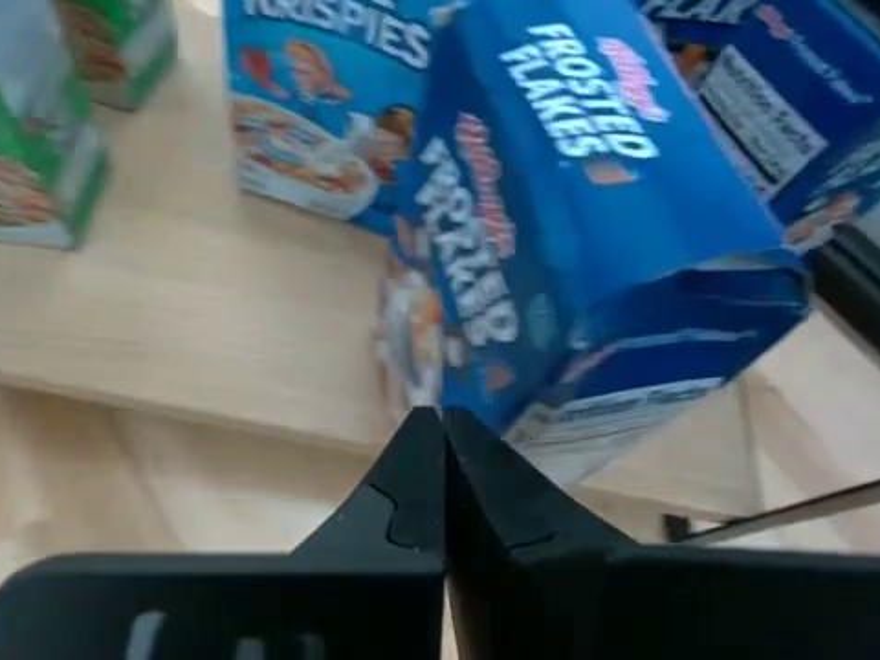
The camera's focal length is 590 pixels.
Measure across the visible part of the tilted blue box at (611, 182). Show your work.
Physical size ≈ 5.7 cm
Edges: (438, 298), (707, 119)
Apparent size = √((707 - 438)² + (298 - 119)²) = 323 px
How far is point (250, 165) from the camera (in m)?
0.217
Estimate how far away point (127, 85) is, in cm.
23.2
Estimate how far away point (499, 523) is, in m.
0.065
